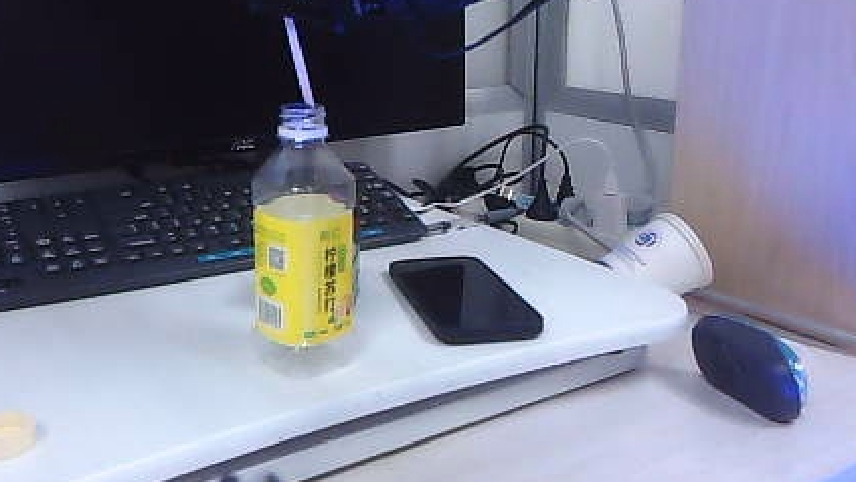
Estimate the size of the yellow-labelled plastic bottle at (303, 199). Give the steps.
Real size ≈ 15.6 cm
Endpoints: (301, 104), (308, 347)
Size in the image = sqrt((308 - 301)^2 + (347 - 104)^2) = 243 px
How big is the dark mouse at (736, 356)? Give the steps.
Real size ≈ 8.9 cm
Endpoints: (695, 331), (805, 398)
Size in the image = sqrt((805 - 695)^2 + (398 - 331)^2) = 129 px
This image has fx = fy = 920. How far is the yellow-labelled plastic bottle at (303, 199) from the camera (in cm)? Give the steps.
Distance from the camera = focal length * real size / size in the image = 920 * 15.6 / 243 = 59.1 cm
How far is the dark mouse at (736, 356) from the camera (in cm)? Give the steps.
Distance from the camera = focal length * real size / size in the image = 920 * 8.9 / 129 = 63.5 cm
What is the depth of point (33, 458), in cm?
50.1
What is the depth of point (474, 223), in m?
0.935
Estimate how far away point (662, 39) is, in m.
1.088
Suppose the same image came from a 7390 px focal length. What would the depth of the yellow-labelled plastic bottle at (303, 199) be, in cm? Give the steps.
Distance from the camera = focal length * real size / size in the image = 7390 * 15.6 / 243 = 474.4 cm
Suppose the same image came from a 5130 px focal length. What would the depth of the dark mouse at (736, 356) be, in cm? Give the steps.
Distance from the camera = focal length * real size / size in the image = 5130 * 8.9 / 129 = 353.9 cm
